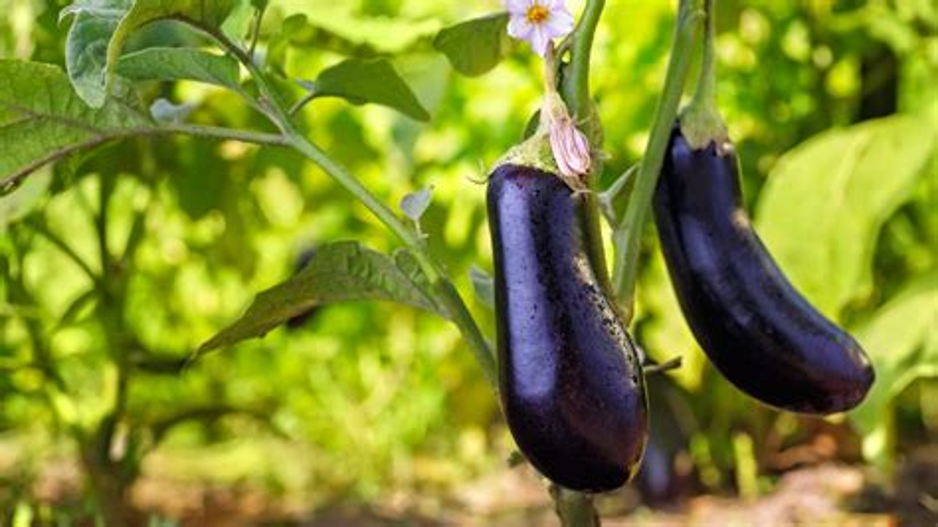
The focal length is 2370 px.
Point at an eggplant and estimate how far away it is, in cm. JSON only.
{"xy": [562, 339], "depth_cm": 114.7}
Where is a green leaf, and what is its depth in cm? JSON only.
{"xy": [333, 288], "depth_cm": 133.8}
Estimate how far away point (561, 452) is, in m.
1.151
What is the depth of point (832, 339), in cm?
131.7
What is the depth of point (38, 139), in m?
1.300
